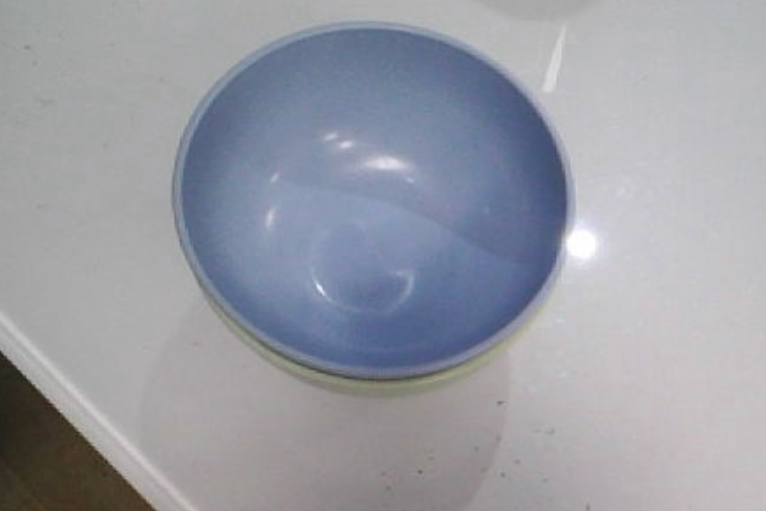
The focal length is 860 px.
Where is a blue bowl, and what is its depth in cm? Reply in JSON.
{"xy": [372, 201], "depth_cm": 35.5}
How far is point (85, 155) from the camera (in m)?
0.379
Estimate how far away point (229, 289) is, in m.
0.299
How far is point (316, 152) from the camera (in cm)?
34.1
